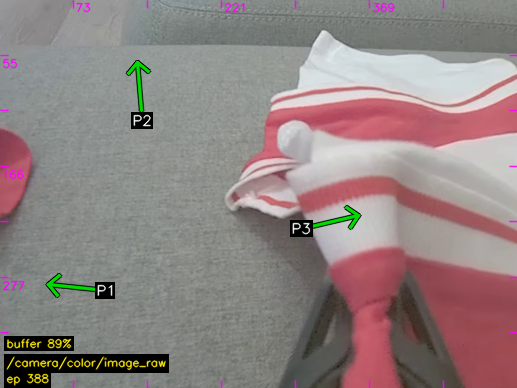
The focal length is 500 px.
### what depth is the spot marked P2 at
Approximately 34.2 cm.

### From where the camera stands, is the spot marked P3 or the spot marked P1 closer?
The spot marked P3.

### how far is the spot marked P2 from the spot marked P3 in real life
Approximately 28.2 cm.

